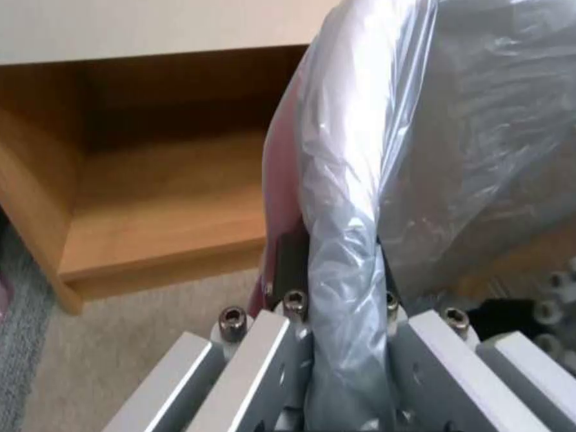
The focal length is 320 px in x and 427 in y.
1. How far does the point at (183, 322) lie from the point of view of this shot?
roughly 46 cm
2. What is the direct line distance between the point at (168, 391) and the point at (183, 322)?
roughly 41 cm
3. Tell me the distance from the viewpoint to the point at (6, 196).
roughly 33 cm
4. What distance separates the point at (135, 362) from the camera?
roughly 43 cm
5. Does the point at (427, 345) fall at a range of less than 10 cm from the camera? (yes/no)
yes
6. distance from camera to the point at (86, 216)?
roughly 47 cm
